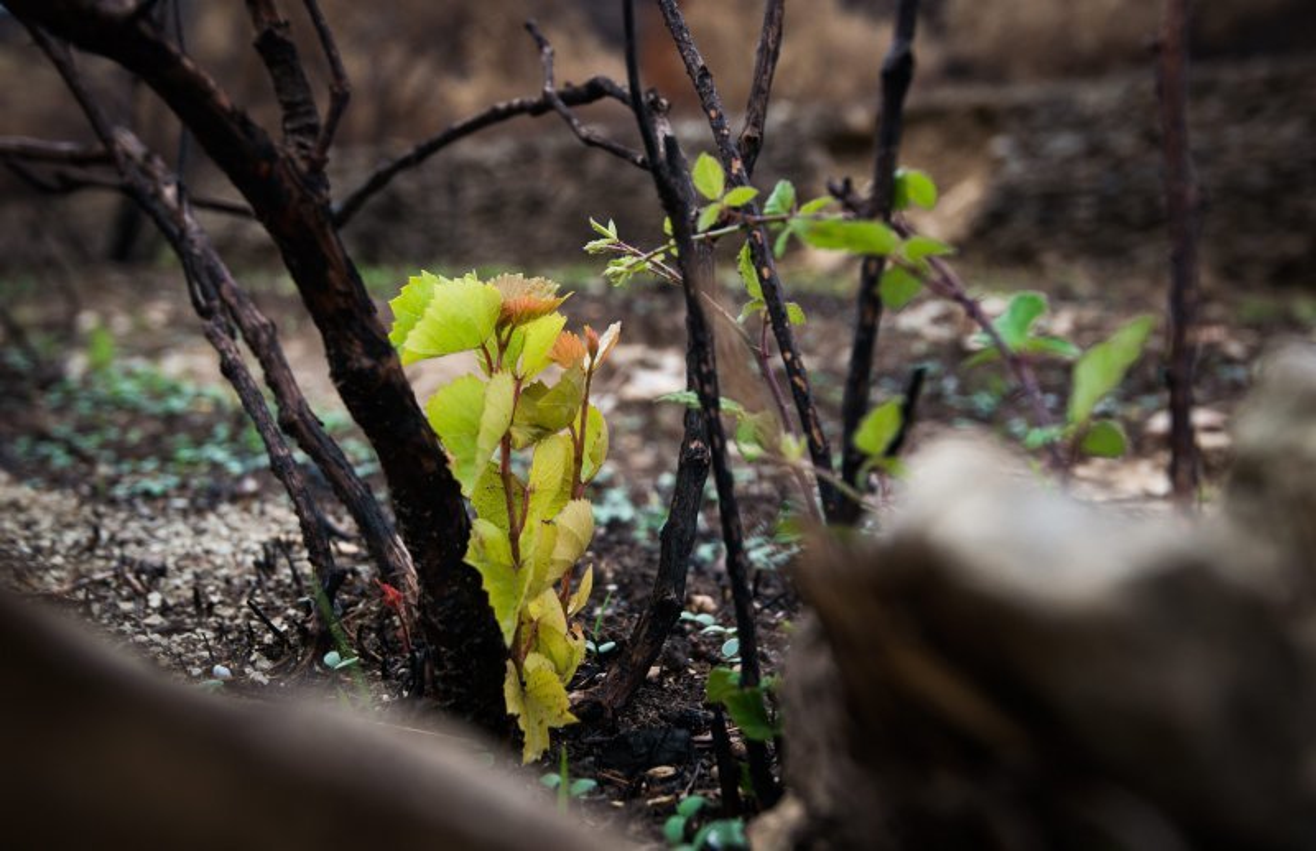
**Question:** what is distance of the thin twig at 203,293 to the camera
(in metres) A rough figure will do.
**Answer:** approximately 0.73m

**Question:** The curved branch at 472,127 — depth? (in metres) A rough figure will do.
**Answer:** approximately 0.64m

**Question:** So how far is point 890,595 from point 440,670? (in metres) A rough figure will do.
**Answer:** approximately 0.26m

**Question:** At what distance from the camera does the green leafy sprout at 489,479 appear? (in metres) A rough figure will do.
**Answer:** approximately 0.55m

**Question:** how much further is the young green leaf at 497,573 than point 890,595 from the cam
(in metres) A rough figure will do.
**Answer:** approximately 0.15m

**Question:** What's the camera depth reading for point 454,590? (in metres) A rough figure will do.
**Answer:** approximately 0.54m

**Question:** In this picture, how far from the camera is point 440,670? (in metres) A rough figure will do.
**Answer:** approximately 0.55m

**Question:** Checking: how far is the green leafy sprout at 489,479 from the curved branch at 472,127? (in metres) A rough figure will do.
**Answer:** approximately 0.21m

